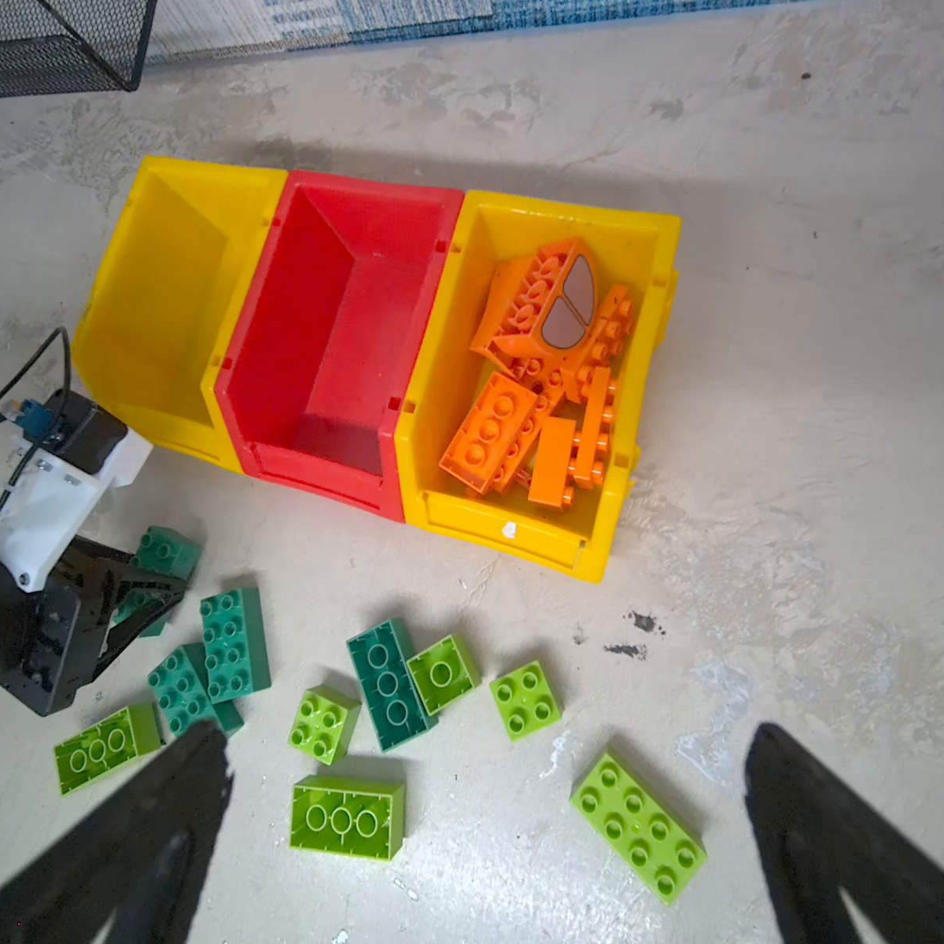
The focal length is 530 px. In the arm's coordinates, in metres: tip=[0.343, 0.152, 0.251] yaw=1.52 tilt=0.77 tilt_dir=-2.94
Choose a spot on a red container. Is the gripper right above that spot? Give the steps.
Red container: pixel (318, 362)
Where the gripper would land: (575, 666)
Error right in the image ≈ -0.174 m
Error up in the image ≈ 0.196 m
Image right, in the arm's axes = (cos(yaw), sin(yaw)) = (cos(1.52), sin(1.52)) = (0.051, 0.999)
Image up, in the arm's axes = (-sin(yaw), cos(yaw)) = (-0.999, 0.051)
Move = error right · image right + error up · image up = -0.174 · (0.051, 0.999) + 0.196 · (-0.999, 0.051) = (-0.205, -0.164) m
Goal = tip + move = (0.343, 0.152) + (-0.205, -0.164) = (0.138, -0.012) m
Length of the move = √((-0.205)² + (-0.164)²) = 0.263 m
Lined up (within 0.02 m)? 0.263 ≥ 0.02, so no
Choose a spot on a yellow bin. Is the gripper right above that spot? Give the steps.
Yellow bin: pixel (507, 227)
Where the gripper would land: (575, 666)
Error right in the image ≈ -0.021 m
Error up in the image ≈ 0.228 m
Image right, in the arm's axes = (cos(yaw), sin(yaw)) = (cos(1.52), sin(1.52)) = (0.051, 0.999)
Image up, in the arm's axes = (-sin(yaw), cos(yaw)) = (-0.999, 0.051)
Move = error right · image right + error up · image up = -0.021 · (0.051, 0.999) + 0.228 · (-0.999, 0.051) = (-0.229, -0.009) m
Goal = tip + move = (0.343, 0.152) + (-0.229, -0.009) = (0.114, 0.143) m
Length of the move = √((-0.229)² + (-0.009)²) = 0.229 m
Lined up (within 0.02 m)? 0.229 ≥ 0.02, so no
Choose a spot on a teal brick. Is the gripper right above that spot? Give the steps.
Teal brick: pixel (230, 611)
Where the gripper would land: (575, 666)
Error right in the image ≈ -0.223 m
Error up in the image ≈ 0.032 m
Image right, in the arm's axes = (cos(yaw), sin(yaw)) = (cos(1.52), sin(1.52)) = (0.051, 0.999)
Image up, in the arm's axes = (-sin(yaw), cos(yaw)) = (-0.999, 0.051)
Move = error right · image right + error up · image up = -0.223 · (0.051, 0.999) + 0.032 · (-0.999, 0.051) = (-0.043, -0.221) m
Goal = tip + move = (0.343, 0.152) + (-0.043, -0.221) = (0.300, -0.069) m
Length of the move = √((-0.043)² + (-0.221)²) = 0.225 m
Lined up (within 0.02 m)? 0.225 ≥ 0.02, so no
